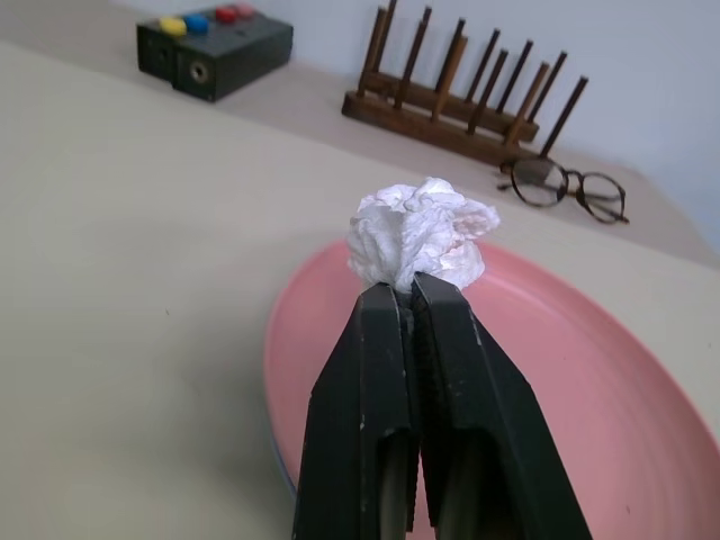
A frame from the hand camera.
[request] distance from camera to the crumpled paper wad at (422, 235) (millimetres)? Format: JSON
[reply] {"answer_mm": 104}
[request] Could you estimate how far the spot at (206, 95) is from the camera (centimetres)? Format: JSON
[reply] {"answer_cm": 37.2}
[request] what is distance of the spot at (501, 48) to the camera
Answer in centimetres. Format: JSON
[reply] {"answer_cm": 47.7}
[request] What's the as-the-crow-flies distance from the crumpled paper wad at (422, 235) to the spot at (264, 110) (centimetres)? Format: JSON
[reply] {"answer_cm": 33.7}
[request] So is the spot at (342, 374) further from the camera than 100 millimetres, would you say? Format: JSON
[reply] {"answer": false}
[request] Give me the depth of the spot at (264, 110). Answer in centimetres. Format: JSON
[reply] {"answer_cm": 39.7}
